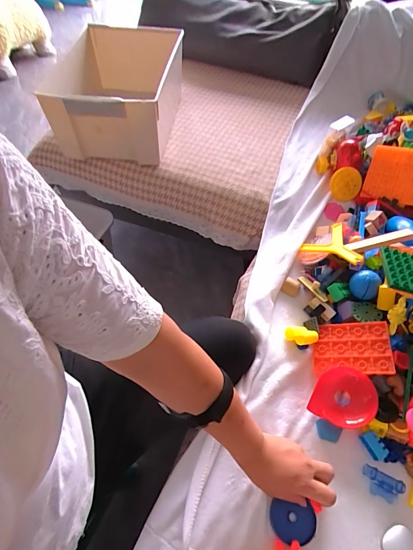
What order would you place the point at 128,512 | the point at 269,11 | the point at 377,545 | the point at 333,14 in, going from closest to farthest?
the point at 377,545
the point at 128,512
the point at 333,14
the point at 269,11

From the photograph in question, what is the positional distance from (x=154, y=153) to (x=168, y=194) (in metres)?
0.11

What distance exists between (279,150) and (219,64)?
51.0cm

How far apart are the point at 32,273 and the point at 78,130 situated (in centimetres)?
74.9

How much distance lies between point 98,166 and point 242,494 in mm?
805

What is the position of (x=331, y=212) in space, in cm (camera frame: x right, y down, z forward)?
(30.0, -15.2, 79.2)

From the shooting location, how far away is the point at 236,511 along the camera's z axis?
46.6 cm

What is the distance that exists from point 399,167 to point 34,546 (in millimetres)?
921

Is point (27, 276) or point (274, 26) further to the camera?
point (274, 26)

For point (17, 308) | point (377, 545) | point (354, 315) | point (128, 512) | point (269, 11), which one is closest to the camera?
point (17, 308)

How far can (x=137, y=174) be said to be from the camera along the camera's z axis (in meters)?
0.89

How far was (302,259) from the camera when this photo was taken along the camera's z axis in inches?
27.47

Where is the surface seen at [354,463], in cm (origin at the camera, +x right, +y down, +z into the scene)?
(22.8, 29.0, 50.5)

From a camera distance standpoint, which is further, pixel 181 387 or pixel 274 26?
pixel 274 26

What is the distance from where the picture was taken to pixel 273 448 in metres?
0.45

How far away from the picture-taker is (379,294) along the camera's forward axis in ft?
1.97

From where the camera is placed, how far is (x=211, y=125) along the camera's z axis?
0.97 meters

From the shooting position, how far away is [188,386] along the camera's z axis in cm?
35.6

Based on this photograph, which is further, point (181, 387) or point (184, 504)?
point (184, 504)

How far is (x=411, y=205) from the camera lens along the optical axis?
757 mm

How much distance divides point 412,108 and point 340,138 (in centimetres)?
40.7

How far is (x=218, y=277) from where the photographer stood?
1.18 metres

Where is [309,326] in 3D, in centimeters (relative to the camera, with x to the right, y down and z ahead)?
(19.3, 9.5, 61.2)
